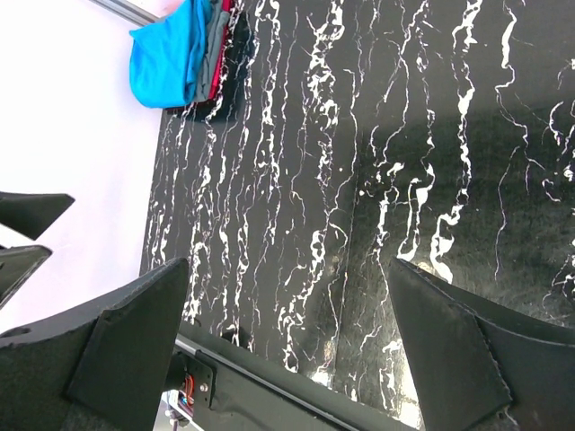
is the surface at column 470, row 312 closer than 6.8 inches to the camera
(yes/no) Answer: Yes
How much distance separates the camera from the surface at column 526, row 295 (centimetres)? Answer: That's 32 centimetres.
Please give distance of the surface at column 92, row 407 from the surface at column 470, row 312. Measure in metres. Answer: About 0.09 metres apart.
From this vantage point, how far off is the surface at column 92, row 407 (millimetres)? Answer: Its depth is about 78 millimetres.
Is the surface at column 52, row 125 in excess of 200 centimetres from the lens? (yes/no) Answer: No
